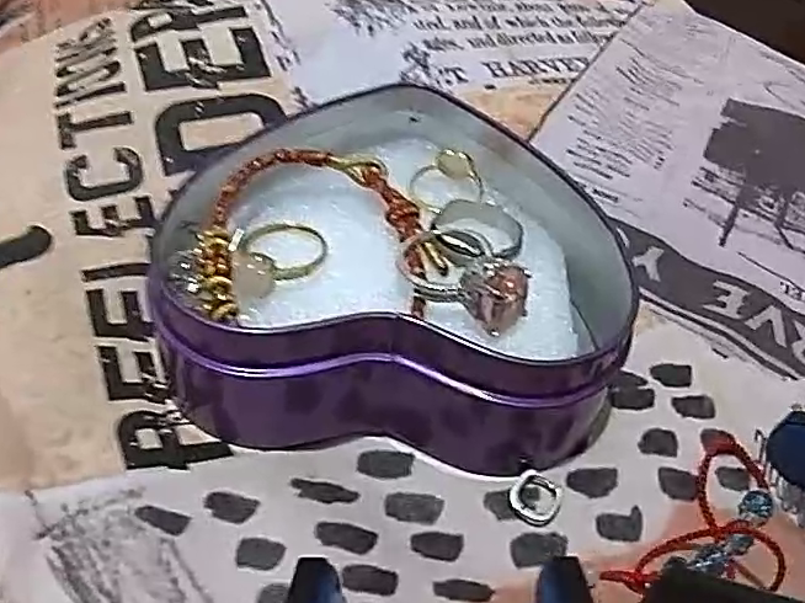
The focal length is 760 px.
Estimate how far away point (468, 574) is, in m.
0.142
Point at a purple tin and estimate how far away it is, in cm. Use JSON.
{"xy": [457, 401], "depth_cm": 14.3}
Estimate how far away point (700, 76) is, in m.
0.281
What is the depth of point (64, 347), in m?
0.152
